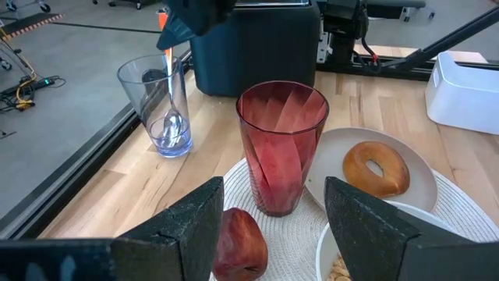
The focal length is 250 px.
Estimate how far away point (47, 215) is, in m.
0.332
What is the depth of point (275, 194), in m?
0.291
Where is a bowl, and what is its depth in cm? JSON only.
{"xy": [326, 254], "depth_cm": 24.1}
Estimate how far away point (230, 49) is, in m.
0.453
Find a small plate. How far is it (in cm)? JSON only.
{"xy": [340, 139], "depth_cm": 41.9}
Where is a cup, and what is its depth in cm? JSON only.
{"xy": [283, 108], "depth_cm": 29.2}
